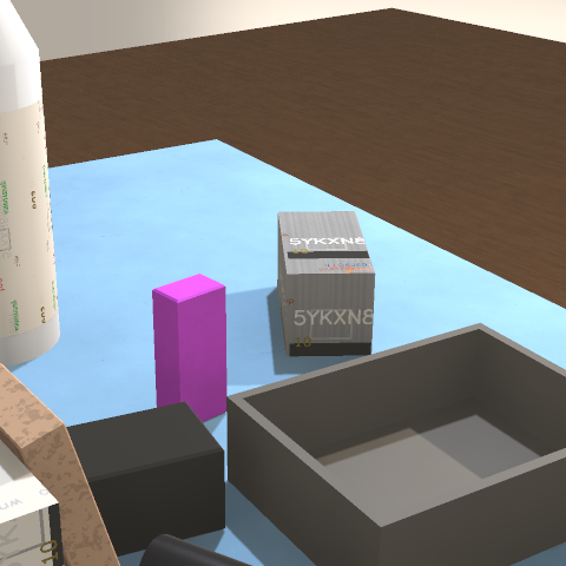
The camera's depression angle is 24°.
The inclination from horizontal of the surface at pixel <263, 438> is 89°.
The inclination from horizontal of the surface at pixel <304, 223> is 0°.
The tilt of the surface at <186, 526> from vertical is 0°.
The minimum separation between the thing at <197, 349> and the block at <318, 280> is 5 cm.
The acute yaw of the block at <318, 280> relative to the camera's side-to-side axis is 87°.
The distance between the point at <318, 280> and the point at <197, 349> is 8 cm.
